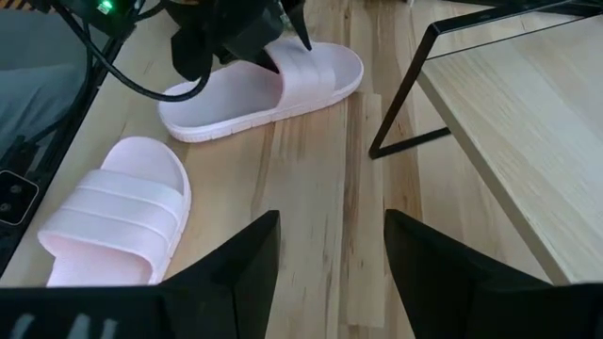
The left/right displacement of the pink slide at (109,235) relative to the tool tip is 171 millimeters left.
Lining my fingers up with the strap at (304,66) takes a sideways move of 14 millimeters left.
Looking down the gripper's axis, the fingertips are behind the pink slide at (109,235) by 116 millimeters.
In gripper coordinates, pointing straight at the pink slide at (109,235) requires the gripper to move down.
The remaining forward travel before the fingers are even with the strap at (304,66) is 272 millimeters.
